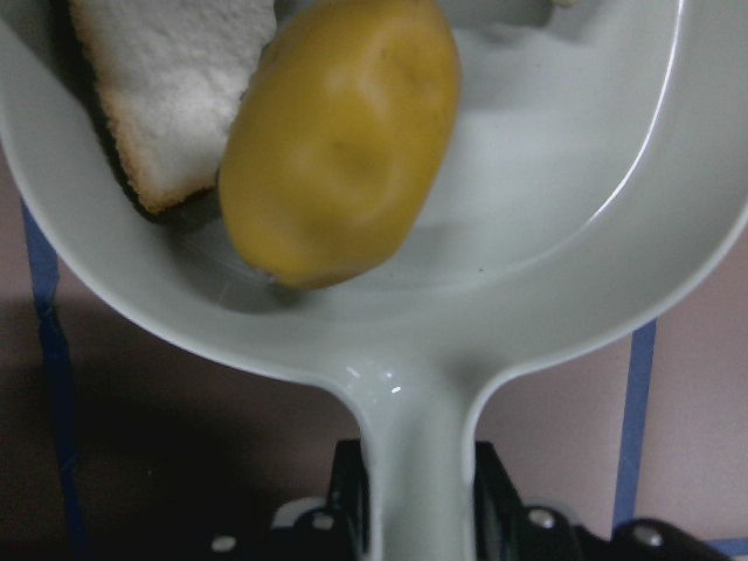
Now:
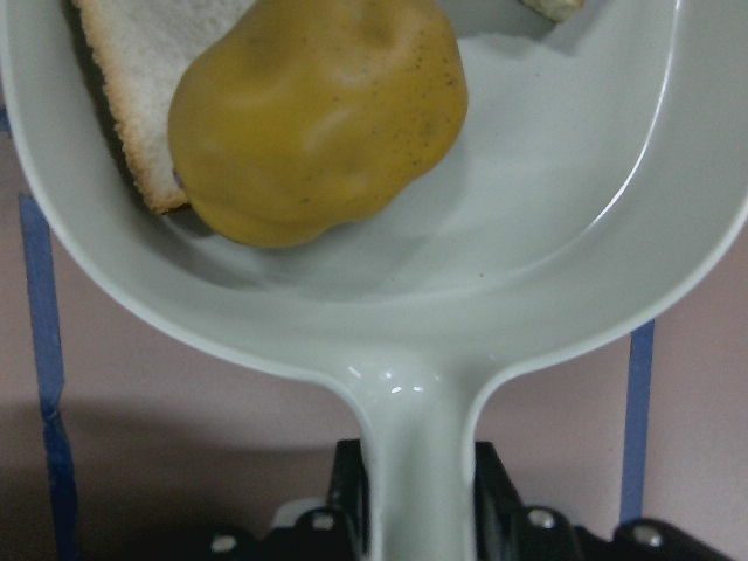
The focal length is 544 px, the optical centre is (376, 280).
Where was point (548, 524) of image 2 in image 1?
on the gripper
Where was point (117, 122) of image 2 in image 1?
moved
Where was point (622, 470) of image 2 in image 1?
[627, 379]
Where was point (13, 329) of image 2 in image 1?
[4, 221]
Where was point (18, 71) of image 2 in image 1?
out of view
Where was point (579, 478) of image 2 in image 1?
[583, 386]
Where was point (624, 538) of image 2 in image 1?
on the gripper
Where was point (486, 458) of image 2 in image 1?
on the gripper
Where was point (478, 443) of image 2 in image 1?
on the gripper
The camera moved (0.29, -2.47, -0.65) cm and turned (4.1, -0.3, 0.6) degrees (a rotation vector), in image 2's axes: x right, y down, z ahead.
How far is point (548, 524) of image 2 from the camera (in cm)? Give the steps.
In image 1: it moves with the camera, so can't triangulate
Estimated depth ≈ 11.1 cm
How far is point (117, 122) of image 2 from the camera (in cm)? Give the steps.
In image 1: it moved, so can't triangulate
Estimated depth ≈ 16.8 cm
